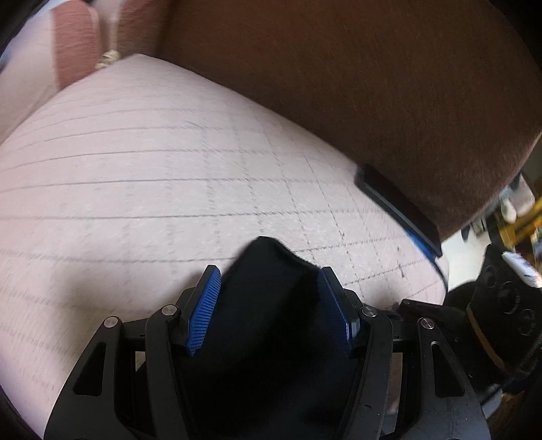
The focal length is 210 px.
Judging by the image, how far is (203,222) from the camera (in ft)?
0.51

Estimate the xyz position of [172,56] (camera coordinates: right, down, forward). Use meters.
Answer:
(-0.203, -0.349, 0.303)

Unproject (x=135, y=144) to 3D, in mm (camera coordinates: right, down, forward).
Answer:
(-136, -78, 172)

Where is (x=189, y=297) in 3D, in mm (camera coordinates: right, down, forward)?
(-37, 36, 87)

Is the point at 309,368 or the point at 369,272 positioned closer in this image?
the point at 309,368

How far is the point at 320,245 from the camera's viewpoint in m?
0.18

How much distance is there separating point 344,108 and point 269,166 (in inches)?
5.46

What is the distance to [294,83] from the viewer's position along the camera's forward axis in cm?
24.7

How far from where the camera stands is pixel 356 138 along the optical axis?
252mm

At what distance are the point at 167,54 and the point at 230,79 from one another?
0.20 meters

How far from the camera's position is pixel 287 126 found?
0.870 feet

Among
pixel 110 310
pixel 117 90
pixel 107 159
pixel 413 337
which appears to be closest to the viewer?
pixel 413 337

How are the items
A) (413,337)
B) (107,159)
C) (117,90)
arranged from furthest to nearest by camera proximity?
(117,90) → (107,159) → (413,337)

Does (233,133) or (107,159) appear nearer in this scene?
(107,159)

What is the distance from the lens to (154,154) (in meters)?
0.17

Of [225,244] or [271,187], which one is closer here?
[225,244]

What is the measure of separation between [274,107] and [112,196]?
25.2 centimetres

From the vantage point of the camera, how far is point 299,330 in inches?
5.19

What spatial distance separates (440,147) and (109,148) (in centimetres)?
38.3

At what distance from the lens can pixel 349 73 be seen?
0.661 ft

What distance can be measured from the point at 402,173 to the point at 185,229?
10.89 inches

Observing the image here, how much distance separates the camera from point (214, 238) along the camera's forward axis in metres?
0.15

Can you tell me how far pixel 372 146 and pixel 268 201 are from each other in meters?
0.17
